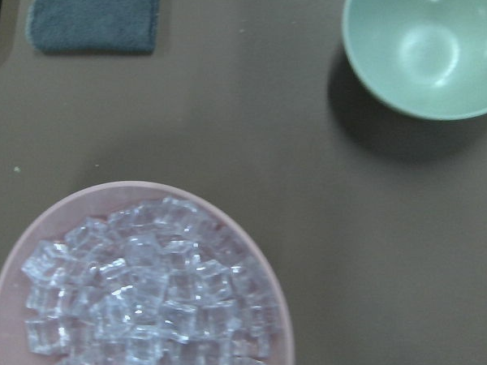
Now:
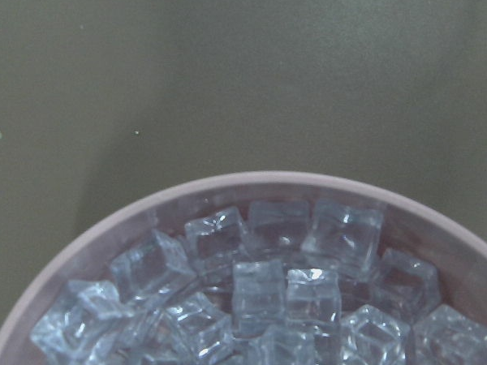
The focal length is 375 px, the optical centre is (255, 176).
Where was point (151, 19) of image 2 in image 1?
[108, 98]
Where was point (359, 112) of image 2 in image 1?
[231, 150]
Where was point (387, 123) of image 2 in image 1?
[248, 156]
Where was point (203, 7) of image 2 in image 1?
[138, 90]
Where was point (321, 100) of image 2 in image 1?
[208, 143]
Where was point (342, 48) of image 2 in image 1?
[219, 111]
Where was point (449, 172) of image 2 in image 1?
[286, 186]
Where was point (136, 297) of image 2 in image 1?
[78, 254]
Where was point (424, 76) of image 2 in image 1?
[269, 126]
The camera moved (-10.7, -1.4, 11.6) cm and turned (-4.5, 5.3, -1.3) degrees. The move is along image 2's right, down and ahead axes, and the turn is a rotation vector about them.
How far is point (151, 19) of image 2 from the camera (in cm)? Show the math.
Same point in image 1: (108, 98)
Lens distortion: small
Without the rotation = (108, 98) rotated by (4.5, -5.3, 1.3) degrees = (65, 59)
Shift in x = 65 - 151 = -86 px
Pixels from centre = 65 - 255 = -190 px
Depth = (focal length * move right - pixels from centre * move ahead) / shift = (375 * (-10.7) - (-190) * 11.6) / (-86) = (-4012.5 - (-2204)) / (-86) = -1808.5 / (-86) = 21.0 cm
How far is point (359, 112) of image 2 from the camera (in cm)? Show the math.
Same point in image 1: (231, 150)
Lens distortion: small
Without the rotation = (231, 150) rotated by (4.5, -5.3, 1.3) degrees = (196, 119)
Shift in x = 196 - 359 = -163 px
Pixels from centre = 196 - 255 = -59 px
Depth = (focal length * move right - pixels from centre * move ahead) / shift = (375 * (-10.7) - (-59) * 11.6) / (-163) = (-4012.5 - (-684.4)) / (-163) = -3328.1 / (-163) = 20.4 cm
